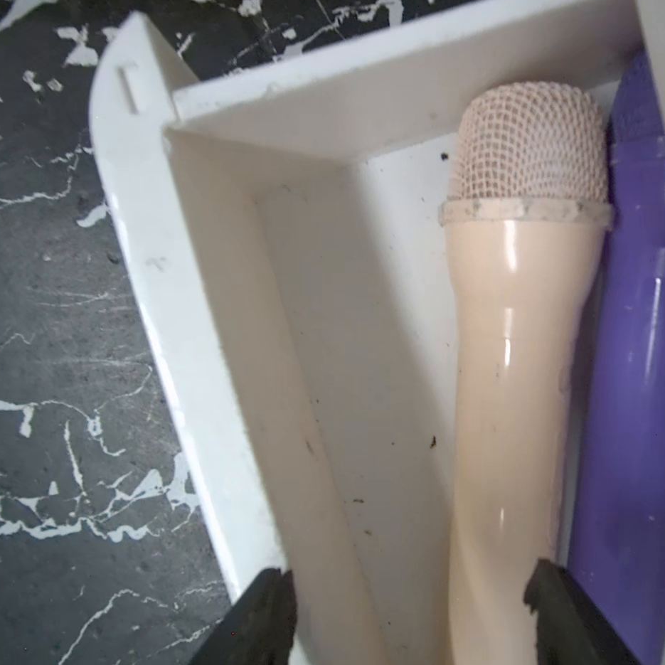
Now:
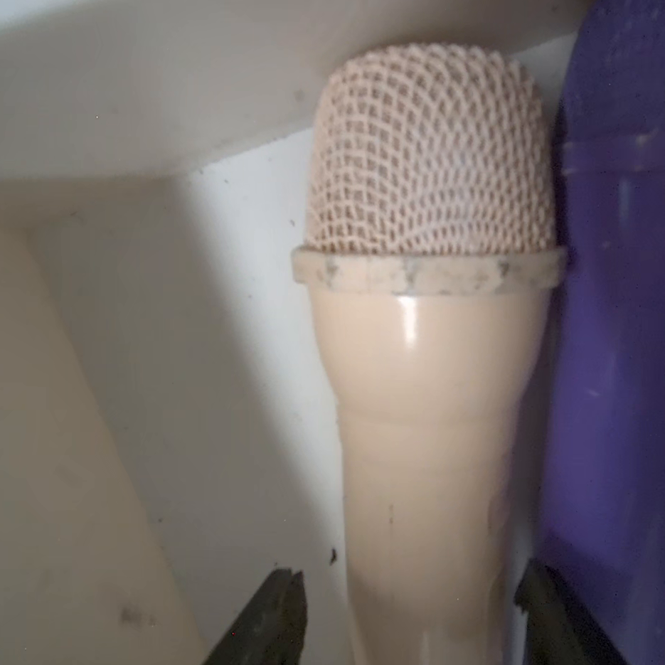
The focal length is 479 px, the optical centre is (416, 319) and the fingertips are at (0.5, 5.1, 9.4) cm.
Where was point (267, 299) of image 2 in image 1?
[402, 249]
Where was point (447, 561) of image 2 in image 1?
[533, 406]
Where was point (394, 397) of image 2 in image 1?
[505, 289]
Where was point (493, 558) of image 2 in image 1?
[562, 414]
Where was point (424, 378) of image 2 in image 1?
[527, 274]
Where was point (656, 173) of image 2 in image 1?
out of view
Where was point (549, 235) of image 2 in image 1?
[604, 196]
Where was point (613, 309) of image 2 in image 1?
[641, 250]
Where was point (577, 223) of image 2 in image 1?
[620, 193]
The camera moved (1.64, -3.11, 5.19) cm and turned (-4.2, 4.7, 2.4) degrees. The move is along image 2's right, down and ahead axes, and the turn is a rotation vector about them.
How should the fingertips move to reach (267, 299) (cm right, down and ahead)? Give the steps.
Match in image 1: (402, 249)
Lens distortion: small
Corrected for the turn = (402, 249) rotated by (4.2, -4.7, -2.4) degrees = (358, 214)
Disparity in x = 358 − 267 = 91 px
Pixels from centre = 358 − 416 = -58 px
Depth = (focal length × move right − pixels from centre × move ahead) ÷ disparity = (479 × 1.64 − (-58) × 5.19) ÷ 91 = (785.56 − (-301.02)) ÷ 91 = 1086.58 ÷ 91 = 11.9 cm
Right of the camera = (x − centre x) × depth ÷ focal length = (267 − 416) × 11.9 ÷ 479 = -3.7 cm
Down from the camera = (y − centre y) × depth ÷ focal length = (299 − 319) × 11.9 ÷ 479 = -0.5 cm
From the fingertips = (right, down, depth) − fingertips = (-3.7, -0.5, 11.9) − (0.5, 5.1, 9.4) = (-4.2, -5.6, 2.5) cm
Between the fingers? no
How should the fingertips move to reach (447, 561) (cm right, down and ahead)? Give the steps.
Match in image 1: (533, 406)
Lens distortion: small
Corrected for the turn = (533, 406) rotated by (4.2, -4.7, -2.4) degrees = (494, 365)
Disparity in y = 365 − 561 = -196 px
Pixels from centre = 365 − 319 = 46 px
Depth = (focal length × move down − pixels from centre × move ahead) ÷ disparity = (479 × (-3.11) − 46 × 5.19) ÷ (-196) = (-1489.69 − 238.74) ÷ (-196) = -1728.43 ÷ (-196) = 8.8 cm
Right of the camera ≈ 0.6 cm
Down from the camera ≈ 4.2 cm
From the fingertips = (right, down, depth) − fingertips = (0.6, 4.2, 8.8) − (0.5, 5.1, 9.4) = (0.1, -0.9, -0.6) cm
Between the fingers? maybe
